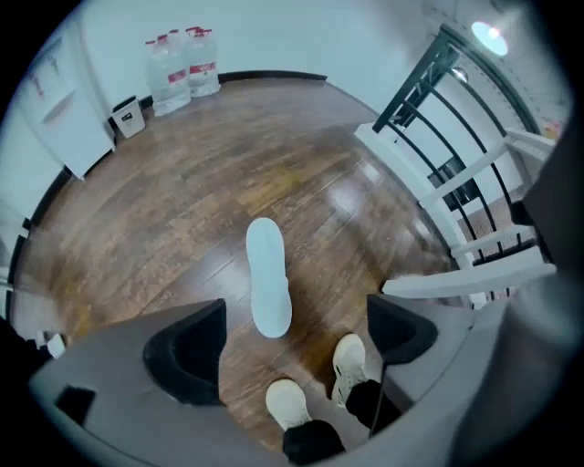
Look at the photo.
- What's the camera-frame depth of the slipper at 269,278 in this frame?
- Roughly 39.7 centimeters
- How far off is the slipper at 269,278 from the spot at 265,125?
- Roughly 80.2 centimeters
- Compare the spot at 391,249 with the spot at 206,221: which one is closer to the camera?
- The spot at 206,221
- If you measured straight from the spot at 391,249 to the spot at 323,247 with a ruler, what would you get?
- Roughly 40.3 centimeters
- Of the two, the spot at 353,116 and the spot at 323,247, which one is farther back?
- The spot at 353,116
